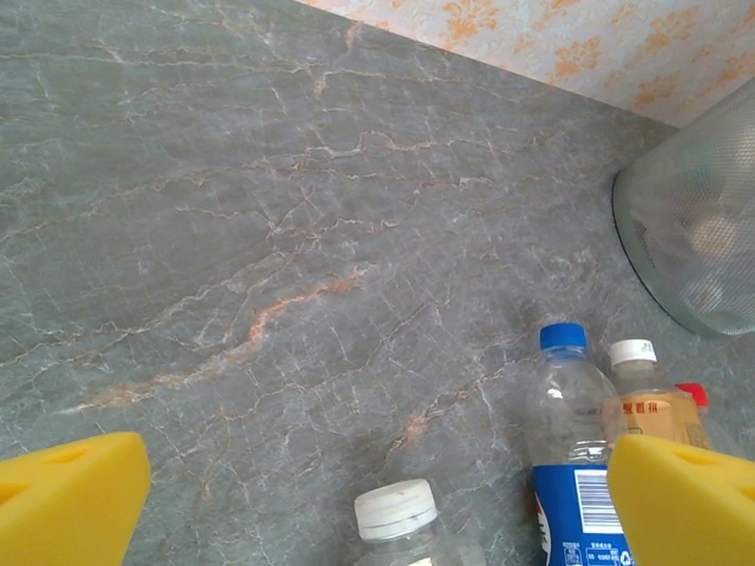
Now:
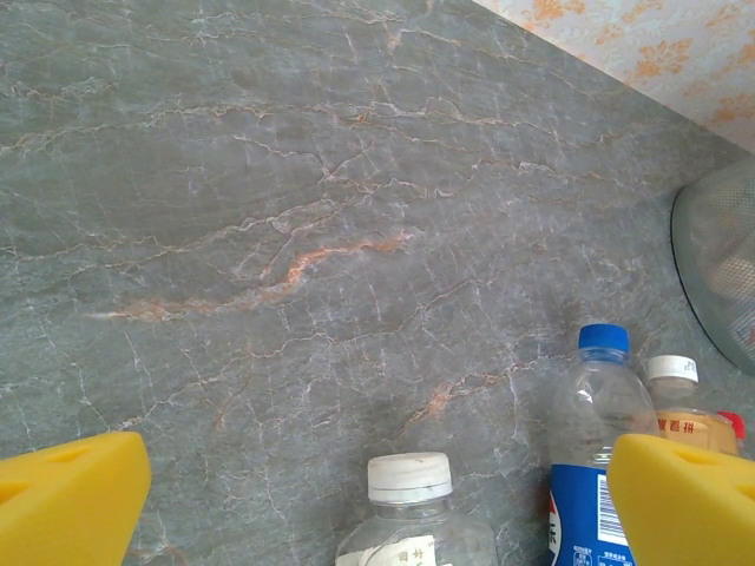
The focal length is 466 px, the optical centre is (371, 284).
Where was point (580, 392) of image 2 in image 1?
[549, 391]
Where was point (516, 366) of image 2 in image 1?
[485, 376]
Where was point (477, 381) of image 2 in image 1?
[449, 399]
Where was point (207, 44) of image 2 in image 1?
[136, 123]
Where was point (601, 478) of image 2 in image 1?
[578, 473]
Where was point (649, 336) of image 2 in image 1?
[609, 321]
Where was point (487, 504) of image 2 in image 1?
[478, 516]
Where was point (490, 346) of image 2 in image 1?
[457, 362]
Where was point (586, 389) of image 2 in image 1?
[554, 387]
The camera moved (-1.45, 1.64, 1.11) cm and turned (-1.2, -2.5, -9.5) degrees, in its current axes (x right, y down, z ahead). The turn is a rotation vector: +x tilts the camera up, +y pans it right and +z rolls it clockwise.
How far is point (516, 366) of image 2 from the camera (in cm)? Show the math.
Match in image 1: (485, 376)
Lens distortion: small
Without the rotation = (485, 376) rotated by (1.2, 2.5, 9.5) degrees = (490, 386)
Shift in x = 490 - 516 = -26 px
Pixels from centre = 490 - 371 = 119 px
Depth = (focal length * move right - pixels from centre * move ahead) / shift = (466 * (-1.45) - 119 * 1.11) / (-26) = (-675.7 - 132.09) / (-26) = -807.79 / (-26) = 31.1 cm
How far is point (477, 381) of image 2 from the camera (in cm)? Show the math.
Match in image 1: (449, 399)
Lens distortion: small
Without the rotation = (449, 399) rotated by (1.2, 2.5, 9.5) degrees = (450, 403)
Shift in x = 450 - 477 = -27 px
Pixels from centre = 450 - 371 = 79 px
Depth = (focal length * move right - pixels from centre * move ahead) / shift = (466 * (-1.45) - 79 * 1.11) / (-27) = (-675.7 - 87.69) / (-27) = -763.39 / (-27) = 28.3 cm
